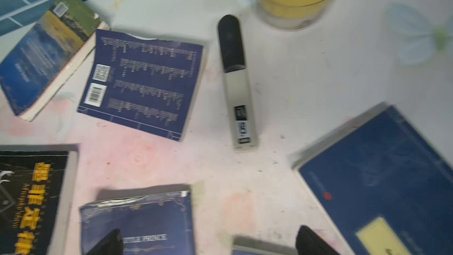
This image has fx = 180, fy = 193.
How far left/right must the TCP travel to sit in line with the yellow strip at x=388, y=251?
Right by 18.1 centimeters.
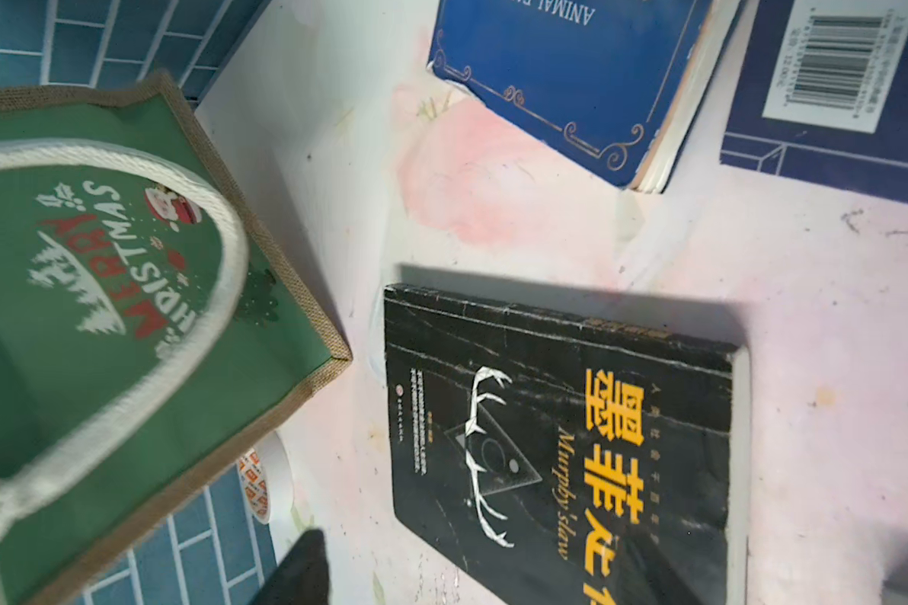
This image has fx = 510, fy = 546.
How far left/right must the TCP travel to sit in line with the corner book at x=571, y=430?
Right by 5.0 centimeters.
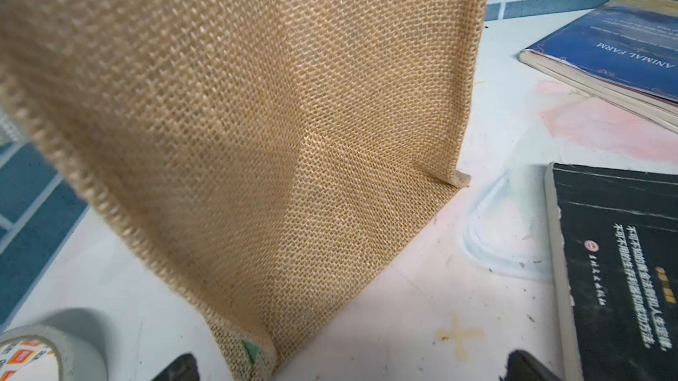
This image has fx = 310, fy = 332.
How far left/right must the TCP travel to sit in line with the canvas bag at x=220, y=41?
Left by 3.8 centimeters.
